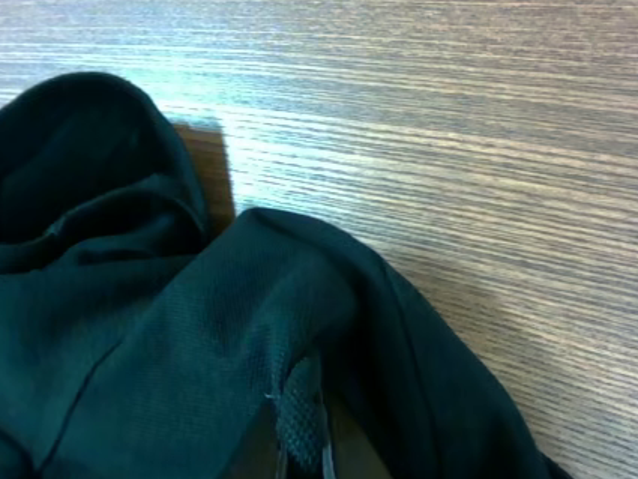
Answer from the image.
Depth of the surface at [74, 409] from the viewer?
152 mm
Determine the distance from the surface at [74, 409] to the surface at [81, 162].
89 mm
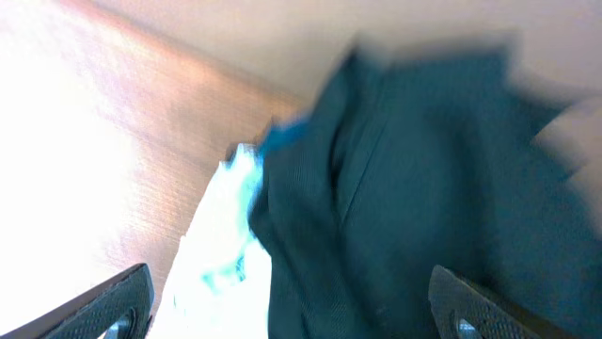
Depth of the surface at [73, 273] from the viewer?
225 mm
Determine the distance from the surface at [47, 49] to the surface at [408, 40].
306 mm
